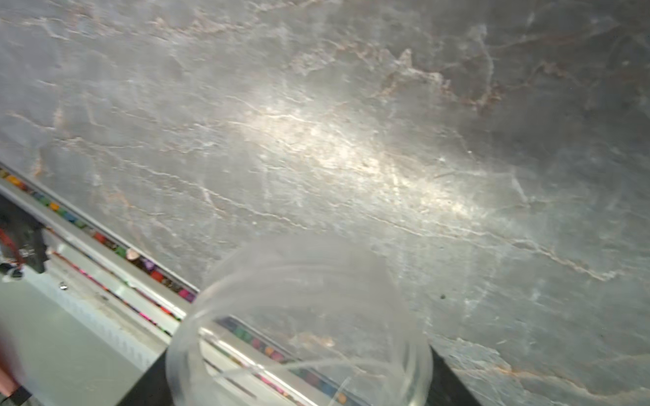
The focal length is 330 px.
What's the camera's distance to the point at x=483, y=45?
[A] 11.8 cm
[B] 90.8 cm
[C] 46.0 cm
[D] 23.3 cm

A

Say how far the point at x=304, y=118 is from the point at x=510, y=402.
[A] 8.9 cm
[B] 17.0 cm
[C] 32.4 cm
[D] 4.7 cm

B

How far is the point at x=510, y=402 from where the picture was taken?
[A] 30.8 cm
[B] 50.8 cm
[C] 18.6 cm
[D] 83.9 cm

C

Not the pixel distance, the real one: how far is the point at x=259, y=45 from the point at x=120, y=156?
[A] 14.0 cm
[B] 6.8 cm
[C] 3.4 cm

A

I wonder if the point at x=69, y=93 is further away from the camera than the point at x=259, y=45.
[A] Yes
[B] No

A

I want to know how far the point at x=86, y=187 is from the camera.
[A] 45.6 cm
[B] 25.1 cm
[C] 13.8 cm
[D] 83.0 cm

B

